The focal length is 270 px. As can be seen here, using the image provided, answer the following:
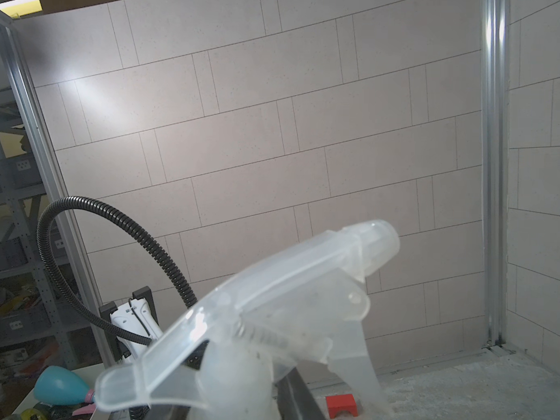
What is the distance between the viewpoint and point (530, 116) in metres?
0.656

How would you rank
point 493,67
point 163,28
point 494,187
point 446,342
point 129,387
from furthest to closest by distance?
1. point 446,342
2. point 494,187
3. point 493,67
4. point 163,28
5. point 129,387

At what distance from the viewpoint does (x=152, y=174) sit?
62.2cm

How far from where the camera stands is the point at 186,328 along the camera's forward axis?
83 mm

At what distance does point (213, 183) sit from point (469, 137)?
0.611 m

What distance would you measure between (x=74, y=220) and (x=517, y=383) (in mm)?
1062

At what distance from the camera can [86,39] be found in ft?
1.809

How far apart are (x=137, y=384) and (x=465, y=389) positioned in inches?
31.91

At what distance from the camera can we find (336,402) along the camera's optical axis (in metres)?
0.632

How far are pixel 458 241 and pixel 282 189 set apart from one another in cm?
46.2

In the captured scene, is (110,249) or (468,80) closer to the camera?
(110,249)

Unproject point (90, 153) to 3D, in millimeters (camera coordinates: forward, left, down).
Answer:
(589, 455, -128)

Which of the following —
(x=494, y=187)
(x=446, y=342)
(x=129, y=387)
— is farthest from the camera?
(x=446, y=342)

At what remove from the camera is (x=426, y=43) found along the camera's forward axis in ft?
2.226

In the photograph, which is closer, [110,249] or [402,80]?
[110,249]

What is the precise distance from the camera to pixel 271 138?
25.86 inches

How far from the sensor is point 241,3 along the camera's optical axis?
0.600 metres

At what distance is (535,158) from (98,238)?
98.2 cm

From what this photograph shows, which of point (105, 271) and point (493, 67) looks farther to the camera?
point (493, 67)

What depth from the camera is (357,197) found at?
71.3 centimetres

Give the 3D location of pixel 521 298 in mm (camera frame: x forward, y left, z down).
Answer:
(750, -559, 198)

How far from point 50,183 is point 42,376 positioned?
49.2cm

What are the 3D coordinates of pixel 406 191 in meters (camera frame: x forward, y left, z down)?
(0.729, -0.298, -0.039)
